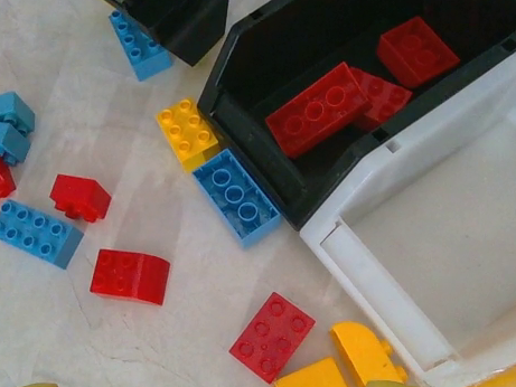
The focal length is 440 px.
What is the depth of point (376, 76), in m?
0.33
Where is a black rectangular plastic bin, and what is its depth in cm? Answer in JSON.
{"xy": [327, 20], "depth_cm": 31.0}
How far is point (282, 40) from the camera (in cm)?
30.4
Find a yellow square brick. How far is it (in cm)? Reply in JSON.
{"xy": [190, 137], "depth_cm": 32.5}
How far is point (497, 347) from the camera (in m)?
0.21
